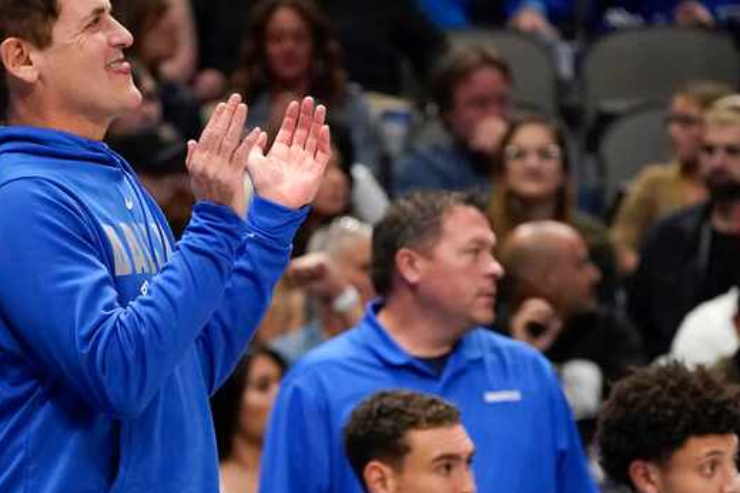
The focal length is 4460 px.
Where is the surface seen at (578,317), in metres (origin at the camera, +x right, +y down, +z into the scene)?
(0.67, 0.23, 14.29)

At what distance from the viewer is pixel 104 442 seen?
6178 millimetres

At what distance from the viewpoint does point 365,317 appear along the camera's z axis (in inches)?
462

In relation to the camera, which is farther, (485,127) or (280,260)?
(485,127)

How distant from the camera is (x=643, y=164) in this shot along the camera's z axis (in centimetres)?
1899

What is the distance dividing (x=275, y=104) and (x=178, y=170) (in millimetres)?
2041

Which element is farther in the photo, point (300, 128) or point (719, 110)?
point (719, 110)

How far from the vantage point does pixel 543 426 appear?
1141cm

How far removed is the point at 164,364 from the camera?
19.8 ft

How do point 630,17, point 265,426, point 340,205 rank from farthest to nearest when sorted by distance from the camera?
point 630,17 → point 340,205 → point 265,426

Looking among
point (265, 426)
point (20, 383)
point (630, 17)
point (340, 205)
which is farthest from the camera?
point (630, 17)

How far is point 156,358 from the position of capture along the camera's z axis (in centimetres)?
598

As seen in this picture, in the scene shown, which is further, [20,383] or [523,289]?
[523,289]

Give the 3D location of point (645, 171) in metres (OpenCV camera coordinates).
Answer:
(1.09, -0.30, 17.74)

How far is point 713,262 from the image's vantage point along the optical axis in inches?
632

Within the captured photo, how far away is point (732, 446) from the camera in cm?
1042

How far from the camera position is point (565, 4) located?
21.8 meters

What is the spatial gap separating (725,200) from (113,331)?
412 inches

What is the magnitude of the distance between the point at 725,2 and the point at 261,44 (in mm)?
4139

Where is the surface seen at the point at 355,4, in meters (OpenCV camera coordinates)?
(-0.06, -1.07, 19.70)

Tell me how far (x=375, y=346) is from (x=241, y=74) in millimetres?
6300

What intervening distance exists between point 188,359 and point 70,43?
0.49m

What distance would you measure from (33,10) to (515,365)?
17.1 ft
